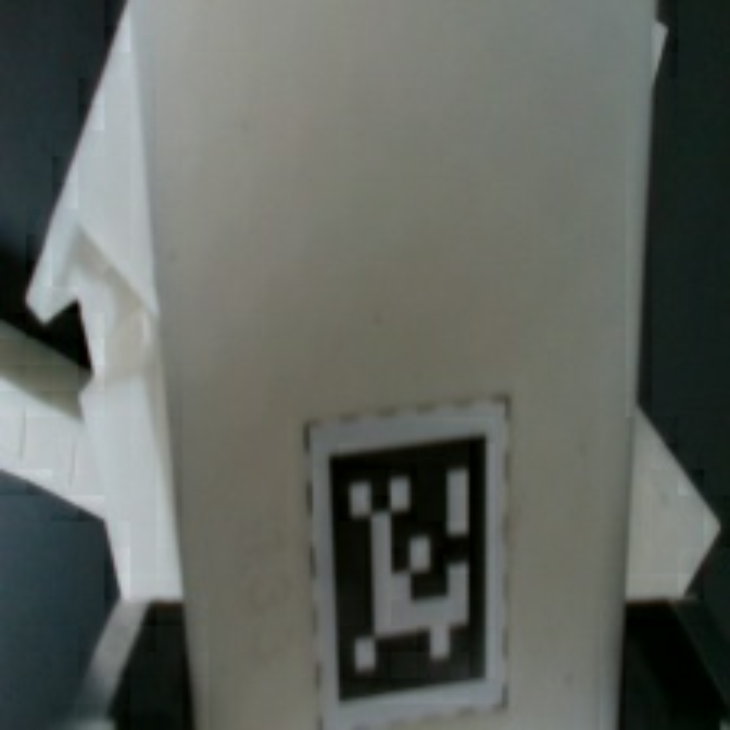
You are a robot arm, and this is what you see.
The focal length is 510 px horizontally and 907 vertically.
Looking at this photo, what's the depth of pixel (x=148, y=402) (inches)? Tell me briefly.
That's 4.3 inches.
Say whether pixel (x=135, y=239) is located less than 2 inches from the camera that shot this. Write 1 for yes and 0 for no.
0
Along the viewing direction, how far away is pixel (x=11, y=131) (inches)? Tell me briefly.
About 8.0 inches from the camera.
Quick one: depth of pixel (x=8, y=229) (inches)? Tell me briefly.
Depth: 8.2 inches.
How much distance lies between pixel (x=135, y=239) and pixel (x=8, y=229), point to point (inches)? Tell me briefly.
Estimated: 5.7 inches.
